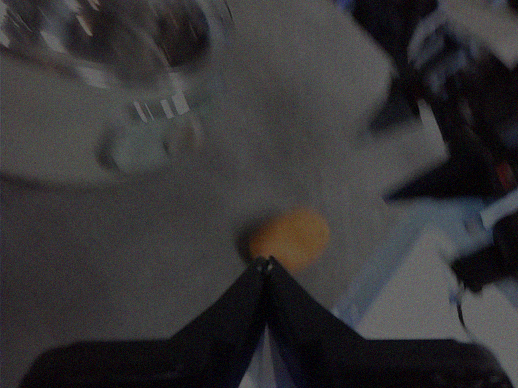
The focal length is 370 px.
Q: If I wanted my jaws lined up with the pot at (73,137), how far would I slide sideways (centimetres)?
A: Left by 13 centimeters
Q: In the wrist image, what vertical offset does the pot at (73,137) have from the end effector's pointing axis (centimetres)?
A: Up by 2 centimeters
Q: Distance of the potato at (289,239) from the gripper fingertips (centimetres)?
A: Approx. 23 centimeters
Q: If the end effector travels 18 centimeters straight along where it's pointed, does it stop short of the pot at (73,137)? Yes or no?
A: No
